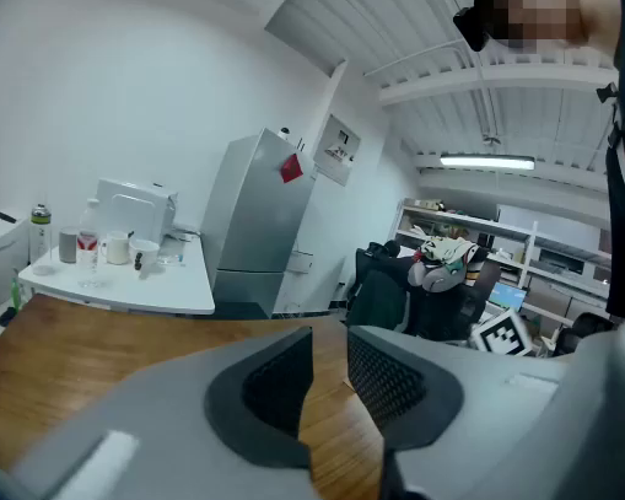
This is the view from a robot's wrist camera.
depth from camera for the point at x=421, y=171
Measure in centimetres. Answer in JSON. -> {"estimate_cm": 326.7}
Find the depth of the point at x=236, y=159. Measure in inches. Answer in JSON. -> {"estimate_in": 42.9}
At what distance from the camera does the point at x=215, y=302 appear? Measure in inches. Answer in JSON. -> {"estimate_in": 41.3}
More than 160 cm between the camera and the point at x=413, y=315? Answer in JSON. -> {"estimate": false}
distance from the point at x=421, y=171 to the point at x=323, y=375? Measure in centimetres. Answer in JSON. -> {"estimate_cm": 409.2}
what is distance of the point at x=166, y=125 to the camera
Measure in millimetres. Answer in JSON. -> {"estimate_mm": 1030}
